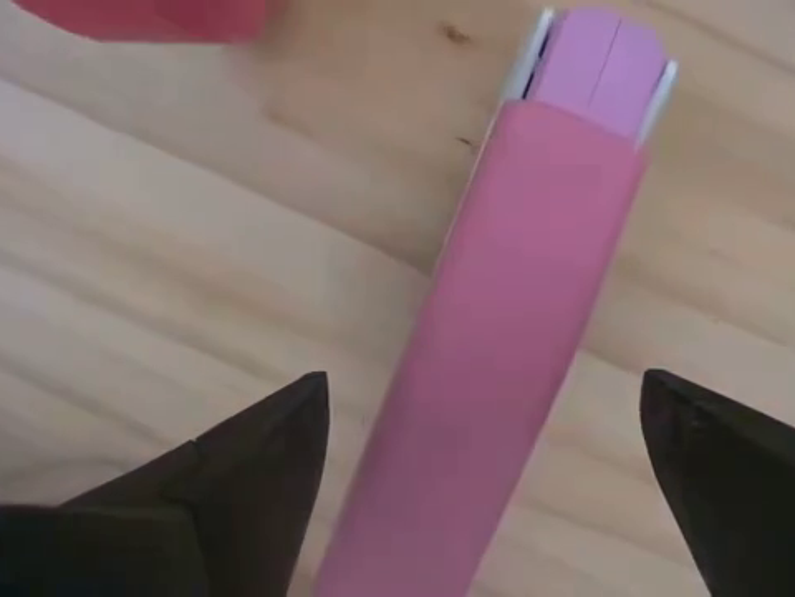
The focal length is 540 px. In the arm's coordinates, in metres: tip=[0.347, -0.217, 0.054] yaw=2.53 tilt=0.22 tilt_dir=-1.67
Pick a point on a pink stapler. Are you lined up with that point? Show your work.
Pink stapler: pixel (527, 257)
Spot straight below the gripper: (490, 393)
Gap right in the picture ~ 0.006 m
Gap up in the picture ~ 0.028 m
Picture right, in the arm's axes = (cos(yaw), sin(yaw)) = (cos(2.53), sin(2.53)) = (-0.819, 0.574)
Picture up, in the arm's axes = (-sin(yaw), cos(yaw)) = (-0.574, -0.819)
Move = gap right * picture right + gap up * picture up = 0.006 * (-0.819, 0.574) + 0.028 * (-0.574, -0.819) = (-0.021, -0.019) m
Target = tip + move = (0.347, -0.217) + (-0.021, -0.019) = (0.326, -0.236) m
Length of the move = sqrt((-0.021)**2 + (-0.019)**2) = 0.028 m
Lined up (within 0.02 m)? 0.028 >= 0.02, so no
